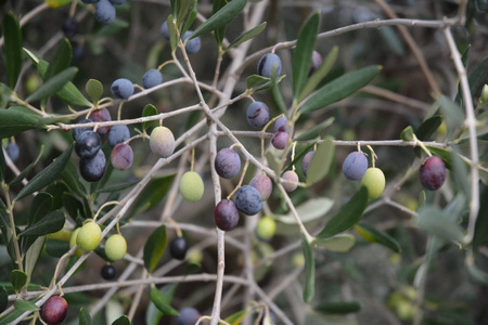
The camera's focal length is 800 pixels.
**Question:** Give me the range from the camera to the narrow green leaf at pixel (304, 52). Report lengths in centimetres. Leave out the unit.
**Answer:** 42.3

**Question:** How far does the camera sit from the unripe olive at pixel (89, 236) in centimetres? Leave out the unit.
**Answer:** 47.2

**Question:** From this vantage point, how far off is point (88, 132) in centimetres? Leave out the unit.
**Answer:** 47.1

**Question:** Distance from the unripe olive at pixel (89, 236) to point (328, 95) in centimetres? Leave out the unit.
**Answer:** 16.2

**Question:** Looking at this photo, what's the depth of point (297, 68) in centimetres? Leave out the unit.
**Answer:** 42.7

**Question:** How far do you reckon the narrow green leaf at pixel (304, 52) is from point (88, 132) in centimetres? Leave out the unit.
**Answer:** 13.8

